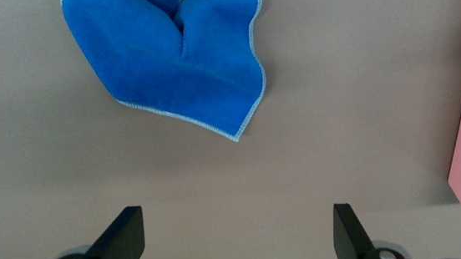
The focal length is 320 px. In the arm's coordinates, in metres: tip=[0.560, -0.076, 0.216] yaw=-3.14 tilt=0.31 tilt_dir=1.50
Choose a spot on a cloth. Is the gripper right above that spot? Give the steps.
Cloth: pixel (172, 48)
Where the gripper would land: (252, 70)
Gap right in the picture ≈ -0.069 m
Gap up in the picture ≈ 0.039 m
Picture right, in the arm's axes = (cos(yaw), sin(yaw)) = (cos(-3.14), sin(-3.14)) = (-1.000, -0.002)
Picture up, in the arm's axes = (-sin(yaw), cos(yaw)) = (0.002, -1.000)
Move = gap right * picture right + gap up * picture up = -0.069 * (-1.000, -0.002) + 0.039 * (0.002, -1.000) = (0.069, -0.039) m
Target = tip + move = (0.560, -0.076) + (0.069, -0.039) = (0.629, -0.115) m
Length of the move = sqrt(0.069^2 + (-0.039)^2) = 0.079 m
Lined up (within 0.02 m)? 0.079 >= 0.02, so no
